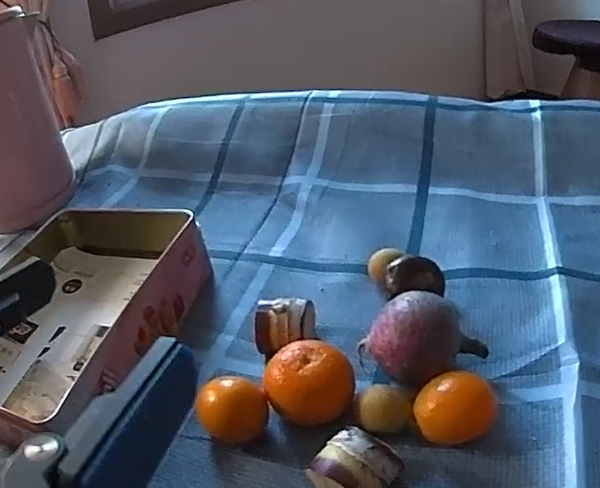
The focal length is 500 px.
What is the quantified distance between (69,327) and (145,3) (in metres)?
1.137

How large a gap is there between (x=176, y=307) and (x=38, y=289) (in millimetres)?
164

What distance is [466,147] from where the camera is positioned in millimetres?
428

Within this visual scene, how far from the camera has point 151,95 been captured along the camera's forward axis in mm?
1318

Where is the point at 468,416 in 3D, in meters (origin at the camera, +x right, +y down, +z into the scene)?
(0.076, 0.083, 0.211)

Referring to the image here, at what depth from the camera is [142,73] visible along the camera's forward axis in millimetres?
1273

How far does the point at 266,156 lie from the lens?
0.490 m

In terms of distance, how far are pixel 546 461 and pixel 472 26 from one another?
2.430 metres

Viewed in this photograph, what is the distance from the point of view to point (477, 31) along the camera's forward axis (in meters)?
2.226

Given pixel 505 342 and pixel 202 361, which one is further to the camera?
pixel 202 361

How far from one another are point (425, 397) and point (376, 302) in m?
0.107

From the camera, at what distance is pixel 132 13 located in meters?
1.179

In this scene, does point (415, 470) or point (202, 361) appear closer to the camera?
point (415, 470)

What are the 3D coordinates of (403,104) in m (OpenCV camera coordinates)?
(0.101, -0.138, 0.466)

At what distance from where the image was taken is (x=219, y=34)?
54.37 inches

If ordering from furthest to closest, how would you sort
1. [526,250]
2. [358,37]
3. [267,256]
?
1. [358,37]
2. [267,256]
3. [526,250]

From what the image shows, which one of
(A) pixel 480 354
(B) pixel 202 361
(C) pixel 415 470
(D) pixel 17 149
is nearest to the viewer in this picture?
(C) pixel 415 470

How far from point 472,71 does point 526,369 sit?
2.391m

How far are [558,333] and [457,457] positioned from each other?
0.100m

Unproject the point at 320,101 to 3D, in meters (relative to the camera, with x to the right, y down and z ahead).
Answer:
(0.019, -0.148, 0.499)

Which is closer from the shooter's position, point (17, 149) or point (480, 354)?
point (480, 354)

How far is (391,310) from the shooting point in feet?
0.827

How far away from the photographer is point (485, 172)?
413 mm
